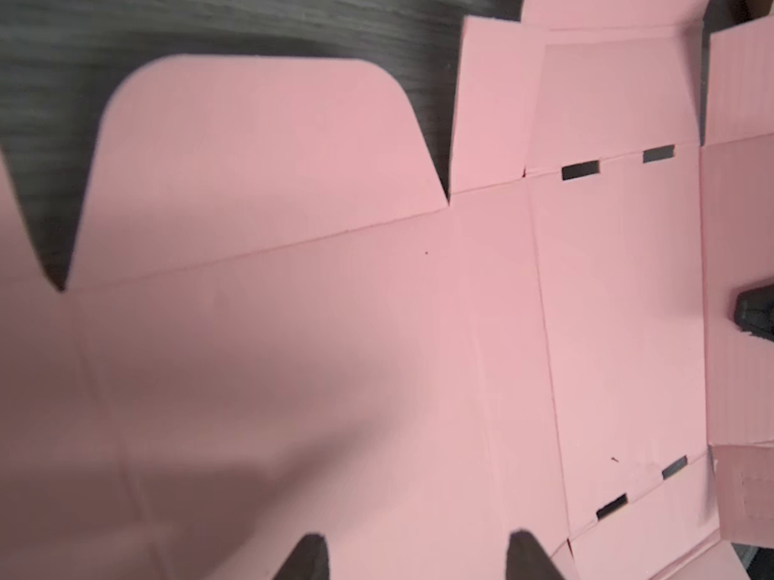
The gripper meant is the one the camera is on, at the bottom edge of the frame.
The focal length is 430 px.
how much do we translate the arm in the plane normal to the approach direction to target the pink sheet at pixel <383, 320> Answer: left by 7 mm; up by 31 mm
Would a 30 mm advance of the TCP along its approach vector fall short of the pink sheet at pixel <383, 320>? (yes/no) Answer: yes
